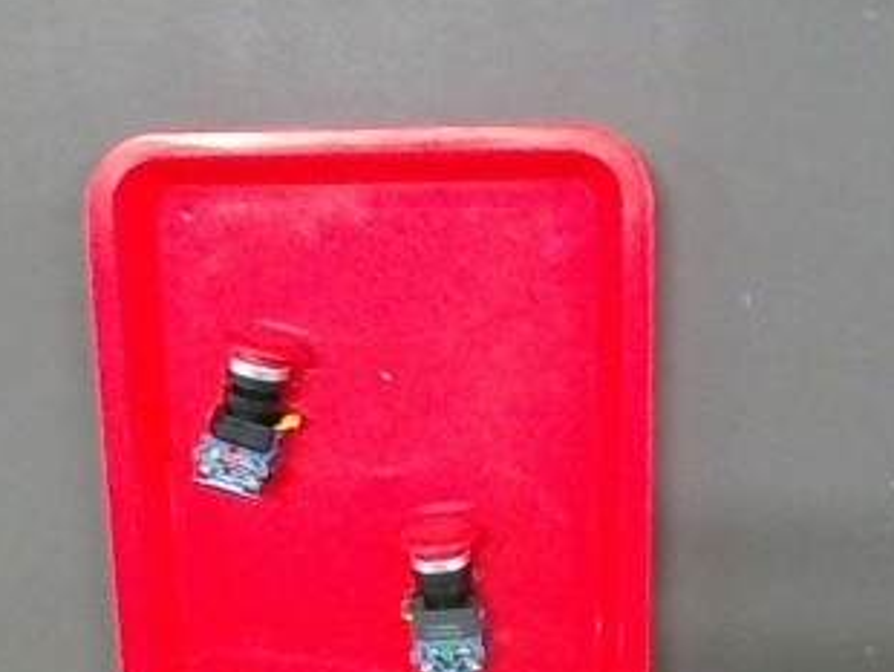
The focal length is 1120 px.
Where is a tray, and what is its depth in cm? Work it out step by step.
Position in the image: (451, 278)
Edges: (108, 462), (650, 462)
Size in the image = 650 − 108 = 542 px
Actual size ≈ 26.7 cm
Depth = focal length × actual size / size in the image = 1120 × 26.7 / 542 = 55.2 cm
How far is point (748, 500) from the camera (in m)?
0.556
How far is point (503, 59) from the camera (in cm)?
52.7
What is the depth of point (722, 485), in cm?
55.6
